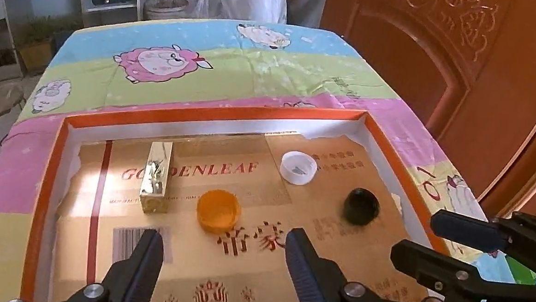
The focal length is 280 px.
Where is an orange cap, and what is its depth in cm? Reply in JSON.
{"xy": [219, 210], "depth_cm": 19.4}
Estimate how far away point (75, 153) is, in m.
0.233
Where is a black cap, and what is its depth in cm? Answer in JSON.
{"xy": [361, 206], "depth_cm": 20.6}
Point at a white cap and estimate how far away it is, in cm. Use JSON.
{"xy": [299, 167], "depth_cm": 23.1}
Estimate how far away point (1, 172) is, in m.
0.208
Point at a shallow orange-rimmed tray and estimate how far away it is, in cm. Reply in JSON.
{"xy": [44, 189], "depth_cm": 17.5}
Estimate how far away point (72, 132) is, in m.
0.230
